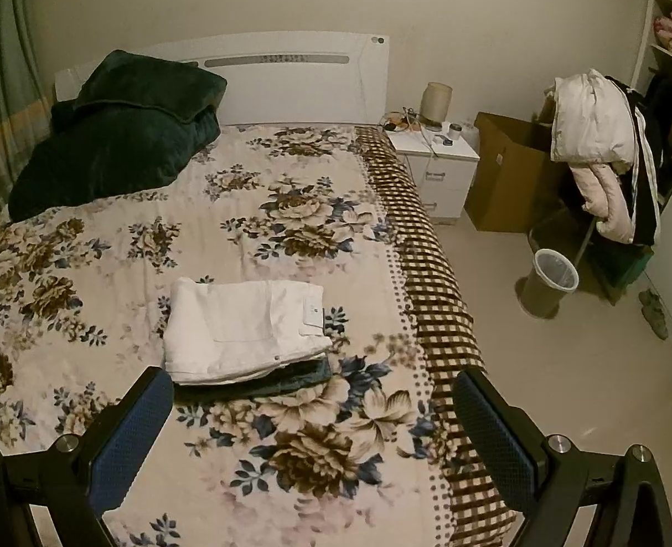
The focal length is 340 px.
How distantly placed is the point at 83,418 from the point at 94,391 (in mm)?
66

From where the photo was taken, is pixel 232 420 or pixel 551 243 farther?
pixel 551 243

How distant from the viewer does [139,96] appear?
1061 mm

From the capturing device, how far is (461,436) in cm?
56.2

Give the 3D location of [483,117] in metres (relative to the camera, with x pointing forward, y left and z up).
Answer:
(1.625, -0.832, 0.856)

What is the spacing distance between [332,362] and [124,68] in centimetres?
146.8

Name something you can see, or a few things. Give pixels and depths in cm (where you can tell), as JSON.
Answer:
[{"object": "floral bedspread", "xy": [93, 257], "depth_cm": 80.1}, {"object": "dark folded garment", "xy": [292, 381], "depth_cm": 61.0}, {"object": "white nightstand", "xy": [435, 166], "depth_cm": 151.8}, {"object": "clothes-draped rack", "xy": [601, 144]}, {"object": "bin", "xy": [554, 279], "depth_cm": 137.4}, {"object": "cardboard box", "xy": [508, 173], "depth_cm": 152.9}]

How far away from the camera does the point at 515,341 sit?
1.320 metres

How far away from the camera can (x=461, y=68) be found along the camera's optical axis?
1479 mm

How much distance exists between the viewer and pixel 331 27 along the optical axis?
4.214 ft

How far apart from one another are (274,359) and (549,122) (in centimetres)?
178.3

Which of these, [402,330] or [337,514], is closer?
[337,514]

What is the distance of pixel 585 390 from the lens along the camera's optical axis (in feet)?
3.806

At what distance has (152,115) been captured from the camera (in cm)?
105.0

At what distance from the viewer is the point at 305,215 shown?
99.1 cm

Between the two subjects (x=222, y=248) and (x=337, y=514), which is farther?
(x=222, y=248)

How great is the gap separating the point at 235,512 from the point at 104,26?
1.950m

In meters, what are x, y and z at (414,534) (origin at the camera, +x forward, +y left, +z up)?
(0.438, -0.141, -0.436)
